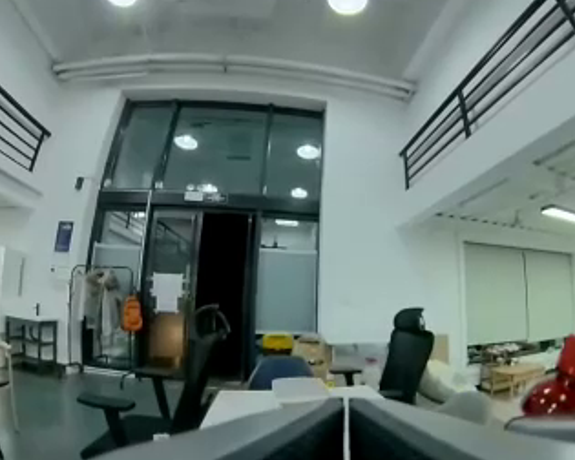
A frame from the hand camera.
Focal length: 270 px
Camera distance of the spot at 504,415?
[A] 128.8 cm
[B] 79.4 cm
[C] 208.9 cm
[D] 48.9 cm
C
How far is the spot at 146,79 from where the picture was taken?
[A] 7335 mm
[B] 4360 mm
B
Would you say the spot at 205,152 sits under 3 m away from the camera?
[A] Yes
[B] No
B
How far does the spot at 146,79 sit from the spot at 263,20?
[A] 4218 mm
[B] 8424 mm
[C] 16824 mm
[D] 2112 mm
D
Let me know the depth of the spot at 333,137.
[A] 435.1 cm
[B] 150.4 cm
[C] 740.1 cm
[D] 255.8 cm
A
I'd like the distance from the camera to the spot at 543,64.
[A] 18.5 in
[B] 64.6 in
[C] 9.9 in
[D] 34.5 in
B
